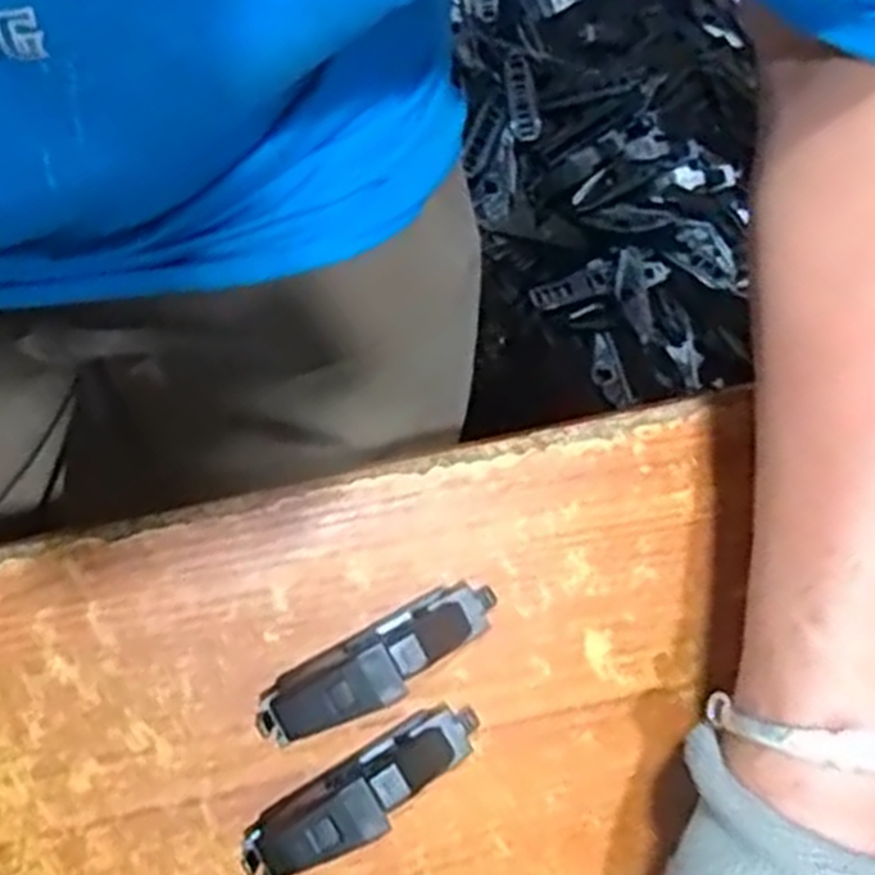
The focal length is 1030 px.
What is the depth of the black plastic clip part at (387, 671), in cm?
32.4
